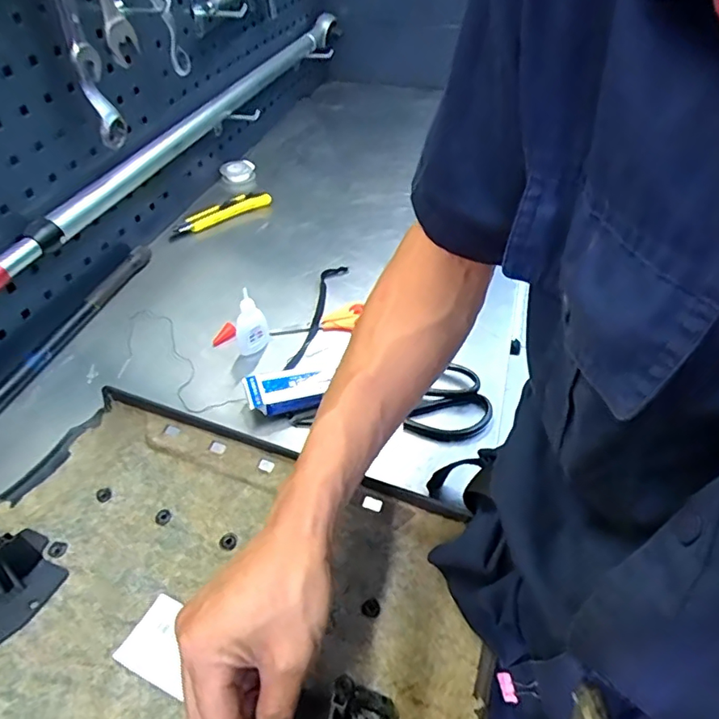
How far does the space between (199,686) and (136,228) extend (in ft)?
2.077

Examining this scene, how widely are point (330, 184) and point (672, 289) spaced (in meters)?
0.825

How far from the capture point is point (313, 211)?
870 mm

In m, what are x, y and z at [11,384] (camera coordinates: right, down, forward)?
(-0.360, 0.026, 0.547)

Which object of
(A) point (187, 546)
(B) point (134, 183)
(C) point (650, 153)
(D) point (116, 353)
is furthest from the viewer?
(B) point (134, 183)

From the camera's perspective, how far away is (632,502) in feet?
0.868

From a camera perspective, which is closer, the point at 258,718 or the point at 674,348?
the point at 674,348

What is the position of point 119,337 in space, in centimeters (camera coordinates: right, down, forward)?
(-28.4, -2.6, 62.6)

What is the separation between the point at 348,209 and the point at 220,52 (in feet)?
1.096

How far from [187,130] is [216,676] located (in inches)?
29.40

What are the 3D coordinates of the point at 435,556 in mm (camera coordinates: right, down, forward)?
(57, 148, 397)

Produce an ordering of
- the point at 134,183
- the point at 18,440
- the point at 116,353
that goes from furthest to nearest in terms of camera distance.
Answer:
the point at 134,183, the point at 116,353, the point at 18,440

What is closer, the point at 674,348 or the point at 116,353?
the point at 674,348

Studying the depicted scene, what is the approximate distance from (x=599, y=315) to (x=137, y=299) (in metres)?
0.591

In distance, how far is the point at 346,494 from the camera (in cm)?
34.2

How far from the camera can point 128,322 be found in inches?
25.29

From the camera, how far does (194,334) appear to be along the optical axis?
64.9 cm

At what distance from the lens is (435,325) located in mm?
385

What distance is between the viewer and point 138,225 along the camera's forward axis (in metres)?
0.747

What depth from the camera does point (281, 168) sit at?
998 mm

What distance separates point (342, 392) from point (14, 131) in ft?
1.358

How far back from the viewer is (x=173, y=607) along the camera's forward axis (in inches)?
15.14
